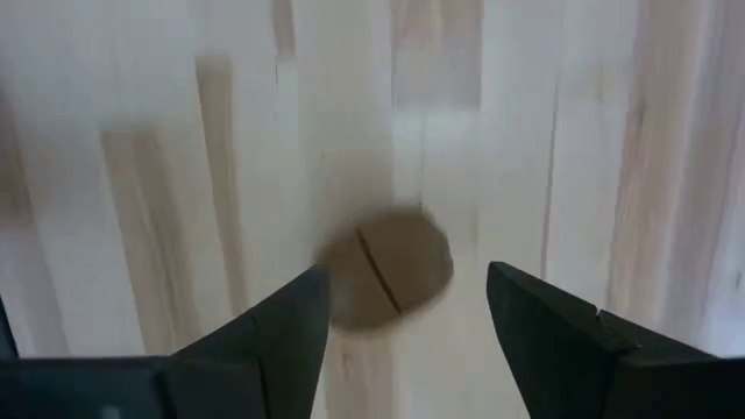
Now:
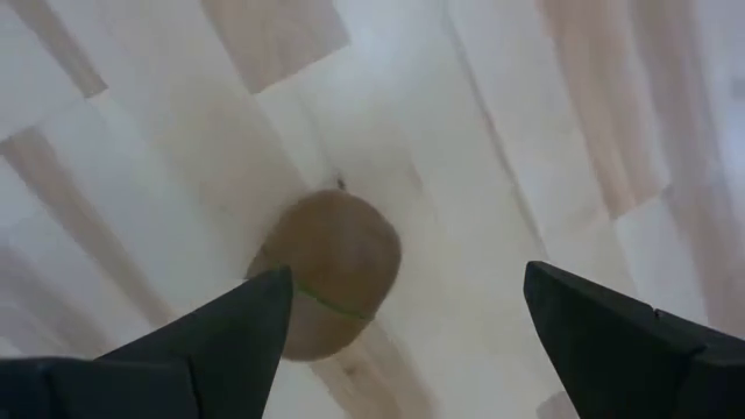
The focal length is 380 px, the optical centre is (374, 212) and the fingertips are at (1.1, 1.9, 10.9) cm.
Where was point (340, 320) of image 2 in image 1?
[386, 305]
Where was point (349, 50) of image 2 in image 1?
[476, 114]
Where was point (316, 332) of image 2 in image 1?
[363, 307]
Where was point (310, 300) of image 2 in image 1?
[374, 281]
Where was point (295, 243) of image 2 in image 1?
[383, 239]
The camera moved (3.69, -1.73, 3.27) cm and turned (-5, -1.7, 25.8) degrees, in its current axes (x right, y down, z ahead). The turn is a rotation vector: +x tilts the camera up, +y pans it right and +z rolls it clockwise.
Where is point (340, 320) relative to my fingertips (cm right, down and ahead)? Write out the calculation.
In image 1: (386, 305)
Lens distortion: small
With the camera's turn undone = (386, 305) rotated by (5, 1.7, -25.8) degrees = (428, 255)
Disparity in x = 428 - 340 = 88 px
Pixels from centre = 428 - 374 = 54 px
Depth = (focal length * move right - pixels from centre * move ahead) / disparity = (380 * 3.69 - 54 * 3.27) / 88 = (1402.2 - 176.58) / 88 = 1225.62 / 88 = 13.9 cm
Right of the camera = (x - centre x) * depth / focal length = (340 - 374) * 13.9 / 380 = -1.2 cm
Down from the camera = (y - centre y) * depth / focal length = (320 - 212) * 13.9 / 380 = 4.0 cm
From the fingertips = (right, down, depth) - fingertips = (-1.2, 4.0, 13.9) - (1.1, 1.9, 10.9) = (-2.3, 2.1, 3.0) cm
Between the fingers? no
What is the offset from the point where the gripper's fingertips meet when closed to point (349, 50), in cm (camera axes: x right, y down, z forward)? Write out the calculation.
In image 1: (476, 114)
Lens distortion: small
With the camera's turn undone = (476, 114) rotated by (5, 1.7, -25.8) degrees = (429, 39)
Disparity in x = 429 - 349 = 80 px
Pixels from centre = 429 - 374 = 55 px
Depth = (focal length * move right - pixels from centre * move ahead) / disparity = (380 * 3.69 - 55 * 3.27) / 80 = (1402.2 - 179.85) / 80 = 1222.35 / 80 = 15.3 cm
Right of the camera = (x - centre x) * depth / focal length = (349 - 374) * 15.3 / 380 = -1.0 cm
Down from the camera = (y - centre y) * depth / focal length = (50 - 212) * 15.3 / 380 = -6.5 cm
From the fingertips = (right, down, depth) - fingertips = (-1.0, -6.5, 15.3) - (1.1, 1.9, 10.9) = (-2.1, -8.4, 4.4) cm
Between the fingers? no
